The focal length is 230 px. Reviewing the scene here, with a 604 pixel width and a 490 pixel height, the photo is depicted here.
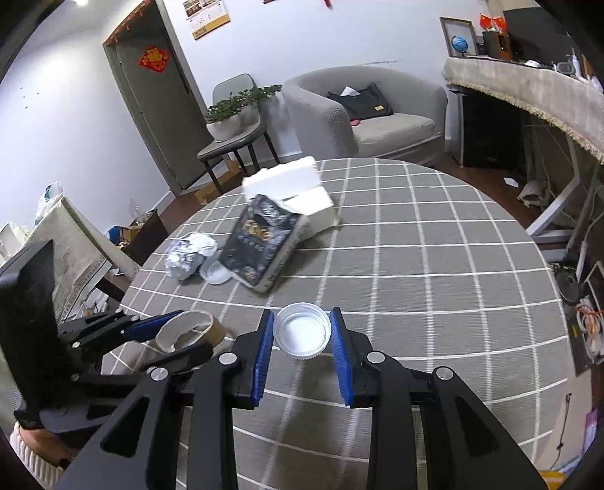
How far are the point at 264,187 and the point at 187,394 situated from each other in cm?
19.5

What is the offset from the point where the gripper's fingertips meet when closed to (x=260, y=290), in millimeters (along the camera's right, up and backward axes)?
(-35, 7, -58)

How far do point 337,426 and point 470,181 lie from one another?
4.605 ft

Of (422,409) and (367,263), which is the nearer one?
(422,409)

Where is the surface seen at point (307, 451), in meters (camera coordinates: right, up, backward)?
(0.003, -0.113, -0.097)

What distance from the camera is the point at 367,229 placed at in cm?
21.3

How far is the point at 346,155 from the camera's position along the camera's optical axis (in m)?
0.812

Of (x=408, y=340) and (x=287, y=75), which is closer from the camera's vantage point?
(x=408, y=340)

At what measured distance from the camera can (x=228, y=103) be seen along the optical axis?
1.110m

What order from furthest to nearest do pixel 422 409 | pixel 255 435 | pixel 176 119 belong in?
pixel 176 119, pixel 255 435, pixel 422 409

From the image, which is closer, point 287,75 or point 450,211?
point 450,211

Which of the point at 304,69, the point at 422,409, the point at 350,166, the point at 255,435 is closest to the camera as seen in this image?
the point at 422,409

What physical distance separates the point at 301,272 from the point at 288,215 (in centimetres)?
5.0

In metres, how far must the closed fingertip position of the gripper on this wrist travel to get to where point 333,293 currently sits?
0.051

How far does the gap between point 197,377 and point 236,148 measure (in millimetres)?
1348

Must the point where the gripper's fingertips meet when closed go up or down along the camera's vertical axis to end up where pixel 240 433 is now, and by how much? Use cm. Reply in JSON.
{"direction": "down", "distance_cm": 7.9}

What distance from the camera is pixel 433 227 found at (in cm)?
18.8

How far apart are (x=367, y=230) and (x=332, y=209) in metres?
0.038

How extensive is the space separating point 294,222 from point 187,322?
0.407ft

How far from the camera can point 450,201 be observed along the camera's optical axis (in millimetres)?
204

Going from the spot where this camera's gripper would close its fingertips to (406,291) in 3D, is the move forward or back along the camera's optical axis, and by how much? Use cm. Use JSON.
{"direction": "forward", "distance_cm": 2.6}

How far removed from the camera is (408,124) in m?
0.836

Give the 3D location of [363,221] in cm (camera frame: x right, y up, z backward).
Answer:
(6.1, 3.3, -22.2)

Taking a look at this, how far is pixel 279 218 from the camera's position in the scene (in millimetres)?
191

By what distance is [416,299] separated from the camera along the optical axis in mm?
147

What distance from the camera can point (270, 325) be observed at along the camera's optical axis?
0.108m

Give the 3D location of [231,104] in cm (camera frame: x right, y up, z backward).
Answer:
(-41.3, 88.5, -111.2)
